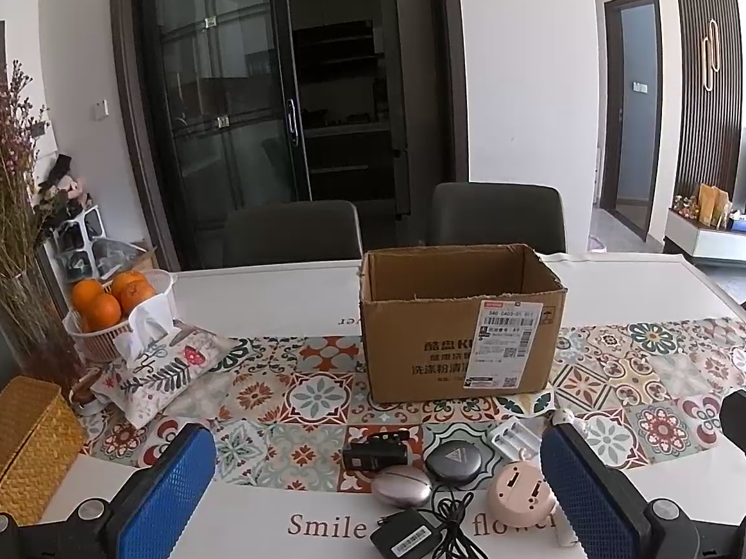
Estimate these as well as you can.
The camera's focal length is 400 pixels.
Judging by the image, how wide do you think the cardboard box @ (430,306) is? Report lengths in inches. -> Approximately 9.3 inches
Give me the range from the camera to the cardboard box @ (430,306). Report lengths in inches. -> Approximately 16.9 inches
